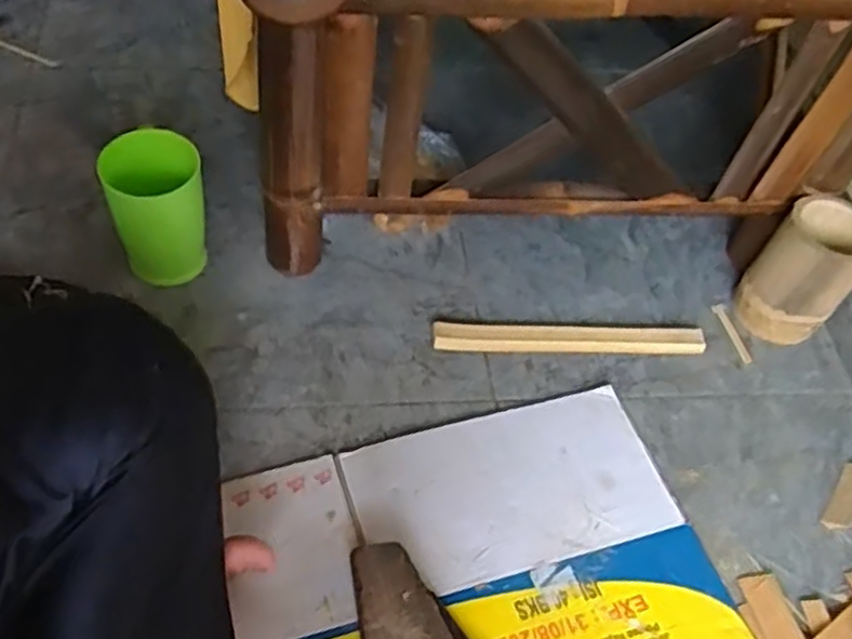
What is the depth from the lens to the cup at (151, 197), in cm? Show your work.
Edges: (136, 129), (188, 283)
Real size across the line of sight ≈ 15.8 cm
Size in pixels = √((188 − 136)² + (283 − 129)²) = 163 px
Focal length ≈ 770 px
Depth = focal length × real size / size in pixels = 770 × 15.8 / 163 = 74.6 cm
